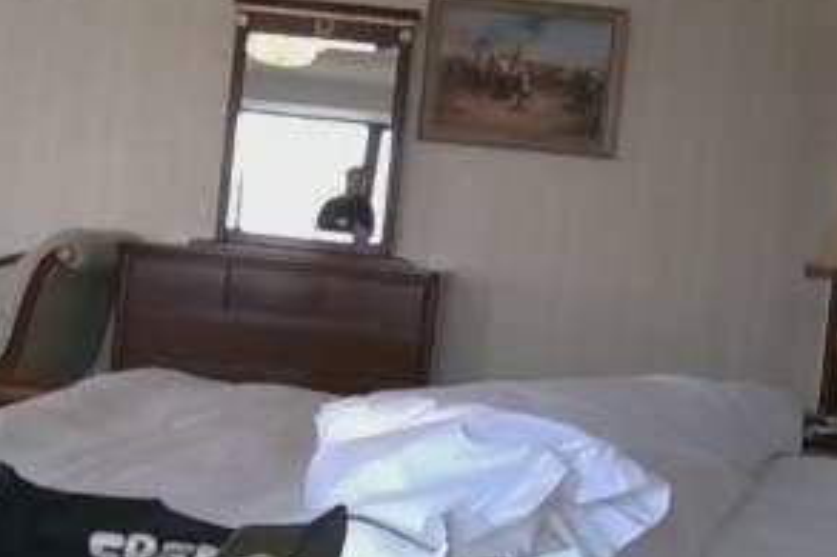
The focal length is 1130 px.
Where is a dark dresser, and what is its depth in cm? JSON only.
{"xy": [332, 324], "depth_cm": 395.8}
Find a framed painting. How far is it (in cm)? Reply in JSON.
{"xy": [524, 75], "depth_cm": 440.4}
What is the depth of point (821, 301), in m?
4.453
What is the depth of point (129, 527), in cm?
118.6
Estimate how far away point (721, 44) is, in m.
4.425
